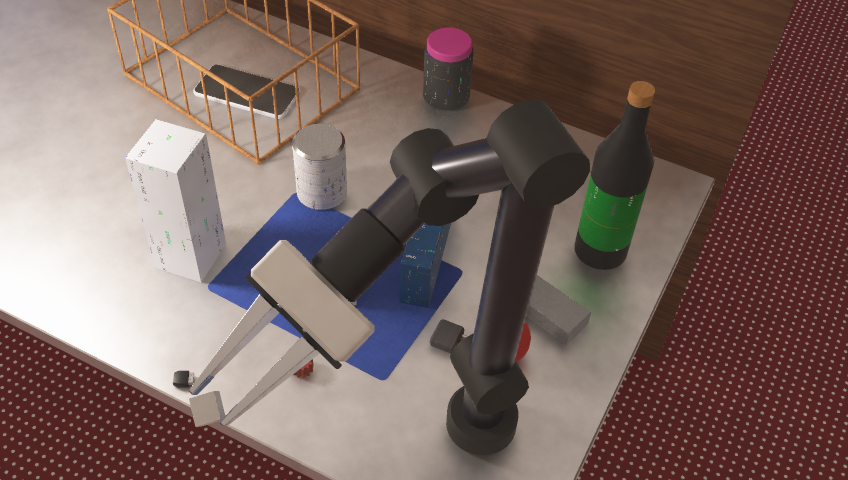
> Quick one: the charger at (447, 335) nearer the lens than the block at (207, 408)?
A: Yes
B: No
B
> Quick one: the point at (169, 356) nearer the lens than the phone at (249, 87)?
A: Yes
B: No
A
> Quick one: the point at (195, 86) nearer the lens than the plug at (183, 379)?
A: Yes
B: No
B
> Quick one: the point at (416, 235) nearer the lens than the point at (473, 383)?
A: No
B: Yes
A
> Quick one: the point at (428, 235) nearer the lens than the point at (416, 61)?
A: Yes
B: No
A
